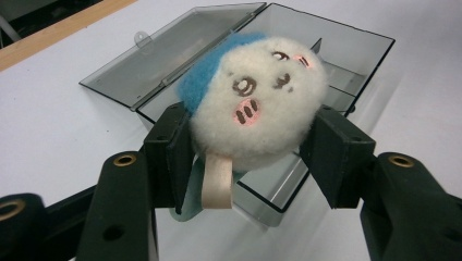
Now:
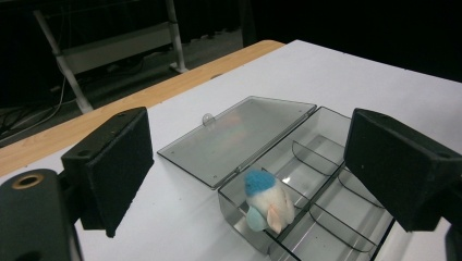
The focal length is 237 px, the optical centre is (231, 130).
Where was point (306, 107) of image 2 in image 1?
[255, 6]
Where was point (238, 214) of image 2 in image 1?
hidden
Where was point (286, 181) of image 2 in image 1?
hidden
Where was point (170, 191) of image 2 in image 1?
[96, 124]
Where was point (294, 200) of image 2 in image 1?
hidden
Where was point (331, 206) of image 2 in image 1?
hidden
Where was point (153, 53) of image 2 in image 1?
out of view
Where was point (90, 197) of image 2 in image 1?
on the gripper
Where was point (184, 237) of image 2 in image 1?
hidden
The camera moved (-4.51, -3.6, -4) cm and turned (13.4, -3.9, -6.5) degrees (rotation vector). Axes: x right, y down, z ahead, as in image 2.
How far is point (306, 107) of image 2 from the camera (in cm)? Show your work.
In image 1: (255, 6)
Lens distortion: small
Corrected for the turn = (255, 6) rotated by (-13.4, 3.9, 6.5) degrees = (279, 73)
Parallax in y = 73 − 107 = -34 px
Pixels from centre = 73 − 130 = -57 px
Depth = (focal length × move down − pixels from centre × move ahead) ÷ parallax = (237 × (-3.6) − (-57) × (-4)) ÷ (-34) = (-853.2 − 228) ÷ (-34) = -1081.2 ÷ (-34) = 31.8 cm
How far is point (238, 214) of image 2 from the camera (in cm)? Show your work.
In image 1: hidden, so can't triangulate
Depth ≈ 20.5 cm
